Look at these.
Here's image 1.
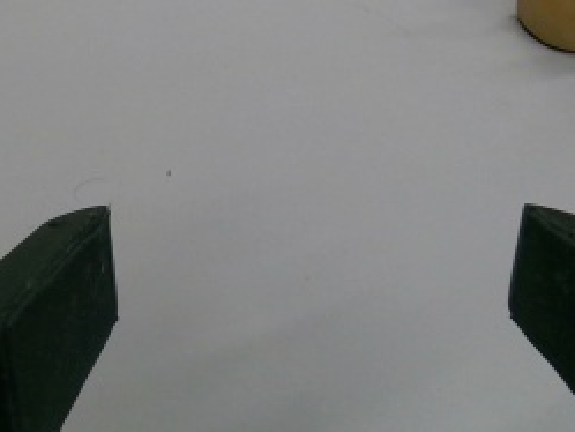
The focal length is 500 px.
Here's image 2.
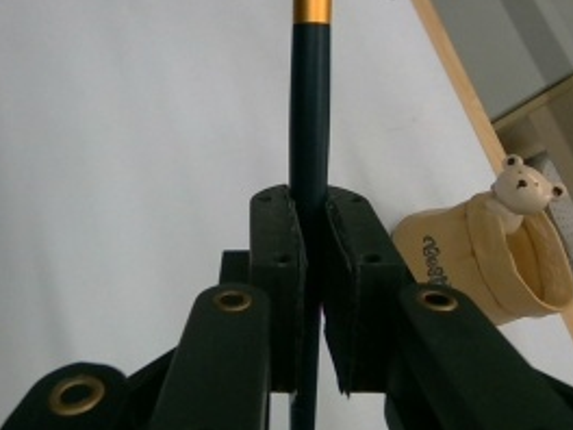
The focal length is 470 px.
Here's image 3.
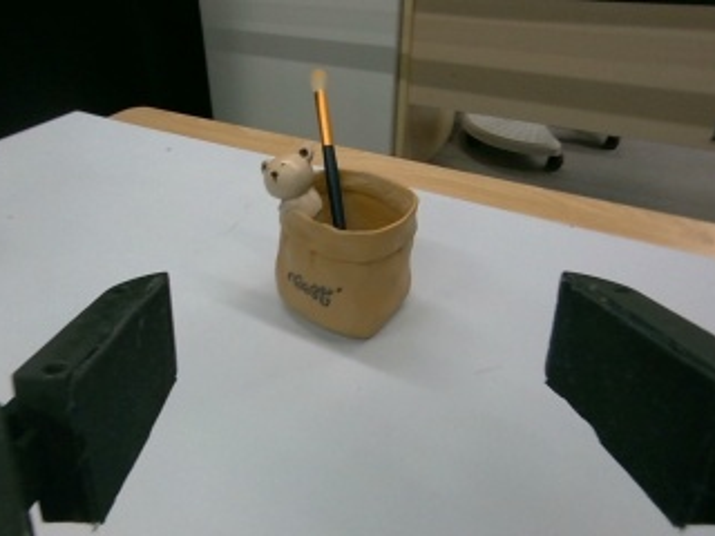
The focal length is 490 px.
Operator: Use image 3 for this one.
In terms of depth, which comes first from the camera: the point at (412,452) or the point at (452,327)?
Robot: The point at (412,452)
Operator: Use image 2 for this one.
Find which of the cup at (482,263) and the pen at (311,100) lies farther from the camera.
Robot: The cup
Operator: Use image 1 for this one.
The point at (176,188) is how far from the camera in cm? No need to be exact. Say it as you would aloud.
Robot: Twenty-two centimetres
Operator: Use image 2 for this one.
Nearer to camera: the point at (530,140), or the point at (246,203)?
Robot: The point at (246,203)
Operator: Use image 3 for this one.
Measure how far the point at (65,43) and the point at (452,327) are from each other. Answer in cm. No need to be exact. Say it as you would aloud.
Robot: One hundred forty centimetres
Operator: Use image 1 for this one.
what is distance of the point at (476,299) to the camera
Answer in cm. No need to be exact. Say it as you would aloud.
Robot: Twenty centimetres
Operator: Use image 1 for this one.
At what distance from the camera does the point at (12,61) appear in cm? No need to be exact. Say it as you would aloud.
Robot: Twenty-seven centimetres
